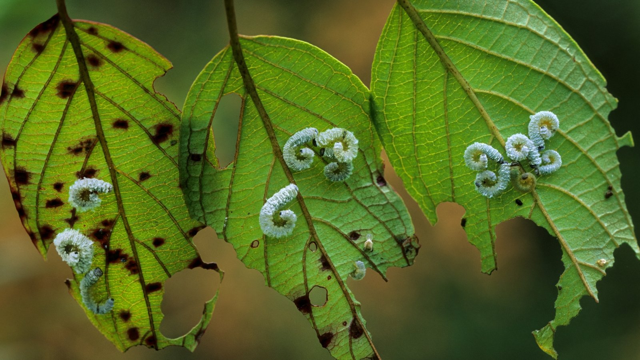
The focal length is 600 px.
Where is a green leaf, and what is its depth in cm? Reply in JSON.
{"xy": [318, 198], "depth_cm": 17.5}
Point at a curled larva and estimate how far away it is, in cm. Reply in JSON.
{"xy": [277, 217], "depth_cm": 17.2}
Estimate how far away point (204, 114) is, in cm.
16.7
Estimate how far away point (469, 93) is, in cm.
17.6
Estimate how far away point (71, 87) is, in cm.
16.6
